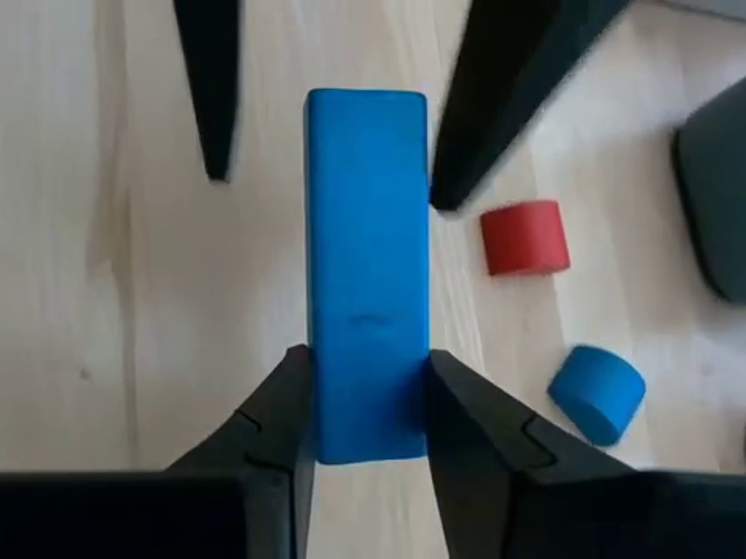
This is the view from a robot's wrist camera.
Should someone behind the camera, looking the same way, grab the red block near [522, 225] with their right or left hand if they want to reach across their body? left
If a radar at the camera scanned the scene, which of the blue block near [367, 124] or the red block near [522, 225] would give the longer echo delay? the red block
If the picture were mirrored horizontally, on which side of the blue block near [367, 124] would the red block near [522, 225] show up, left or right? left
